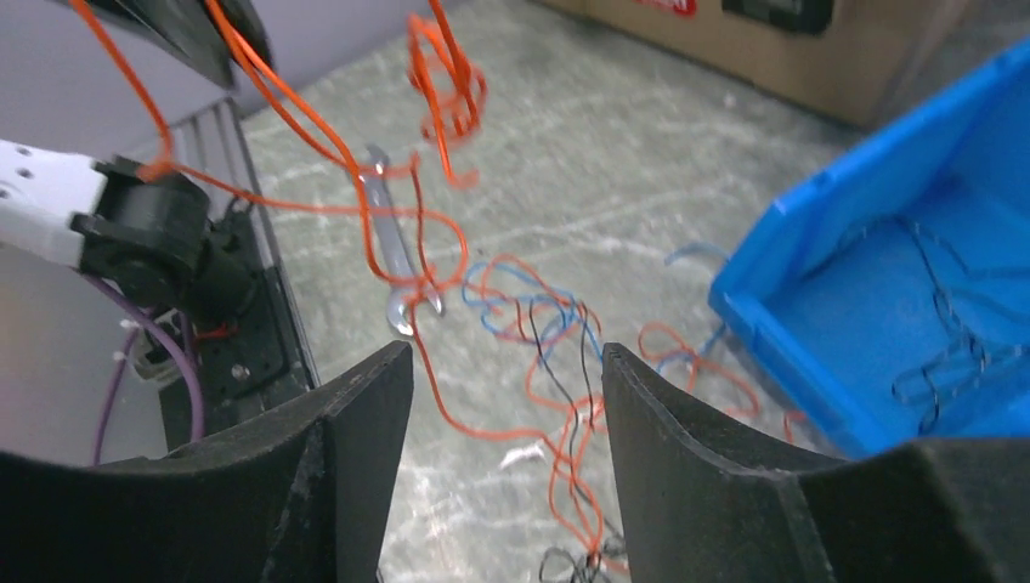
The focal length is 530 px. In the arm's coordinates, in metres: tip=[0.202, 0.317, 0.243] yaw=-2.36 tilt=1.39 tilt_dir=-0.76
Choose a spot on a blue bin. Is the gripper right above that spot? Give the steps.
Blue bin: pixel (870, 294)
Spot straight below the gripper: (591, 489)
Offset right in the image ~ 0.205 m
Offset up in the image ~ 0.120 m
Image right, in the arm's axes = (cos(yaw), sin(yaw)) = (cos(-2.36), sin(-2.36)) = (-0.710, -0.704)
Image up, in the arm's axes = (-sin(yaw), cos(yaw)) = (0.704, -0.710)
Move = offset right * image right + offset up * image up = 0.205 * (-0.710, -0.704) + 0.120 * (0.704, -0.710) = (-0.061, -0.230) m
Target = tip + move = (0.202, 0.317) + (-0.061, -0.230) = (0.141, 0.087) m
Length of the move = sqrt((-0.061)**2 + (-0.230)**2) = 0.238 m
Lined up (within 0.02 m)? 0.238 >= 0.02, so no
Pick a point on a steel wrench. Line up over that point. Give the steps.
Steel wrench: pixel (388, 225)
Spot straight below the gripper: (591, 489)
Offset right in the image ~ -0.171 m
Offset up in the image ~ 0.236 m
Image right, in the arm's axes = (cos(yaw), sin(yaw)) = (cos(-2.36), sin(-2.36)) = (-0.710, -0.704)
Image up, in the arm's axes = (-sin(yaw), cos(yaw)) = (0.704, -0.710)
Move = offset right * image right + offset up * image up = -0.171 * (-0.710, -0.704) + 0.236 * (0.704, -0.710) = (0.288, -0.047) m
Target = tip + move = (0.202, 0.317) + (0.288, -0.047) = (0.490, 0.270) m
Length of the move = sqrt(0.288**2 + (-0.047)**2) = 0.292 m
Lined up before moving (within 0.02 m)? 0.292 >= 0.02, so no
